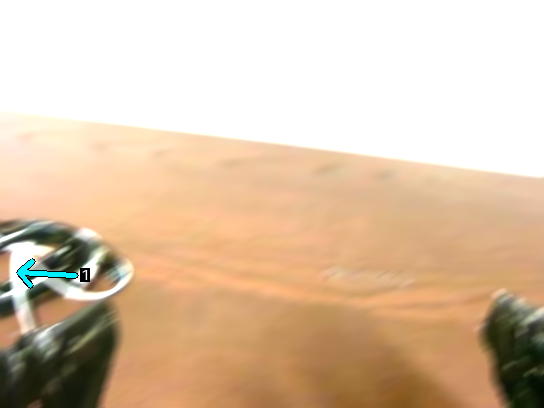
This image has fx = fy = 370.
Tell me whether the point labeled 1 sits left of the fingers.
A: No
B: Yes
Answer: B
